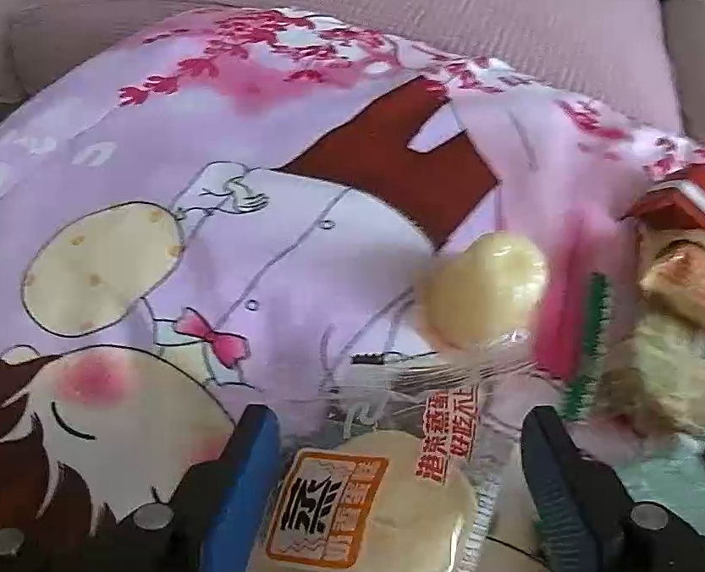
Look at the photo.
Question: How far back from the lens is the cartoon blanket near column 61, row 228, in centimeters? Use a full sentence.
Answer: The photo places the cartoon blanket near column 61, row 228 at a depth of 19.2 cm.

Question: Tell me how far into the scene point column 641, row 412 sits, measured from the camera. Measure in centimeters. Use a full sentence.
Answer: Point column 641, row 412 is at a depth of 14.8 cm.

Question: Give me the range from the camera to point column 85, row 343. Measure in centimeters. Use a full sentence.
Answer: Measured from the camera, point column 85, row 343 is 16.3 cm away.

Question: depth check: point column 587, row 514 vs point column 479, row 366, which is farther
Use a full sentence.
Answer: Of point column 587, row 514 and point column 479, row 366, the one farther from the camera is point column 479, row 366.

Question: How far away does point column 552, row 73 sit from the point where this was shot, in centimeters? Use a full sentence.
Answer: The range from the camera to point column 552, row 73 is 33.6 cm.

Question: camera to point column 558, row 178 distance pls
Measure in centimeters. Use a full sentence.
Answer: Looking through the camera, point column 558, row 178 is about 22.7 cm away.

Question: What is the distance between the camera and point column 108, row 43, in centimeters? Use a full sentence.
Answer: From where the picture was taken, point column 108, row 43 is about 45.6 cm away.

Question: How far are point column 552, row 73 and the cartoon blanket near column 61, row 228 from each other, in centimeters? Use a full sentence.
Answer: The estimated distance from the cartoon blanket near column 61, row 228 to point column 552, row 73 is 33.0 cm.

